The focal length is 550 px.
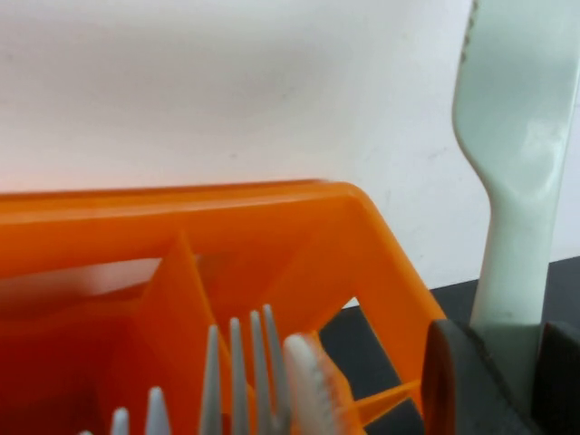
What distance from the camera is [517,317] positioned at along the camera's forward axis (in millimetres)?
113

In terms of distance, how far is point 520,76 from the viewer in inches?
4.25

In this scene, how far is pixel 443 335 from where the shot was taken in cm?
10.3

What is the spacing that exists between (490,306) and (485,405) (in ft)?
0.122

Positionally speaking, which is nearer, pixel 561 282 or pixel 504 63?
pixel 504 63

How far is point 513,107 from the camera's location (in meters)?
0.109

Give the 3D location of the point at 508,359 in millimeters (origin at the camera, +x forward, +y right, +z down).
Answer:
(111, 45, 27)

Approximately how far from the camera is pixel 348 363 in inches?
14.17

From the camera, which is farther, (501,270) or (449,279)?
(449,279)

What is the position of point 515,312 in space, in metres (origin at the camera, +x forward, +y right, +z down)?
(0.113, 0.047, 0.018)

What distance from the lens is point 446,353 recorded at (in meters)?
0.096

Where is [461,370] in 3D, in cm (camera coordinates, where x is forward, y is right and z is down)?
(8.9, 2.8, 2.4)

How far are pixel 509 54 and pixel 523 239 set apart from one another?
0.120 feet

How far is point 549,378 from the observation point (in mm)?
105

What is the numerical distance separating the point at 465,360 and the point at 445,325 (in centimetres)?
1.6

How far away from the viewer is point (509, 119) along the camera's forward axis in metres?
0.109

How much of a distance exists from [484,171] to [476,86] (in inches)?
0.66

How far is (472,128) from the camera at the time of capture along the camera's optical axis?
10.9 cm

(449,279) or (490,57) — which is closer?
(490,57)
